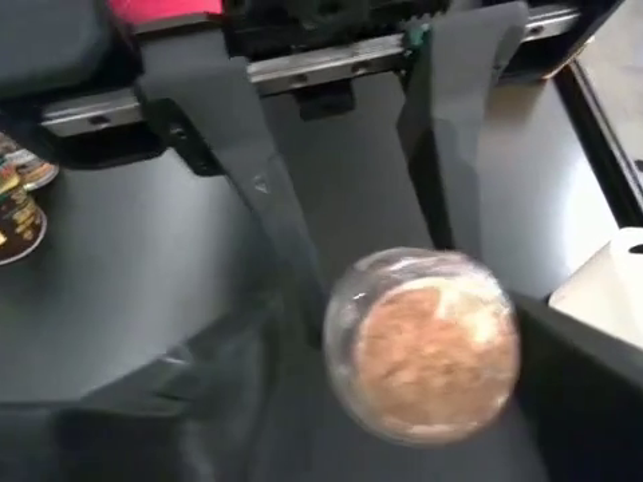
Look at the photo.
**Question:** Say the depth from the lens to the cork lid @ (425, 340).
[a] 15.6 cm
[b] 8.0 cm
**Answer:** b

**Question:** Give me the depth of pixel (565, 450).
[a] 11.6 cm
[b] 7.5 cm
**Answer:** b

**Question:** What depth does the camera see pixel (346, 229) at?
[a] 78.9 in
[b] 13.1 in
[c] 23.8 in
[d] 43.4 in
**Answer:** b

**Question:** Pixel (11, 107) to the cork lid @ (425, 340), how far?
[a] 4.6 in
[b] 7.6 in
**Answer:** a

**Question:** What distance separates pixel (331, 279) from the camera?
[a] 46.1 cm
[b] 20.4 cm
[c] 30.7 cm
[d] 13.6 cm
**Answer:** c

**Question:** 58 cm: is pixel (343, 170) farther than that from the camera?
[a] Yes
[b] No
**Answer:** b

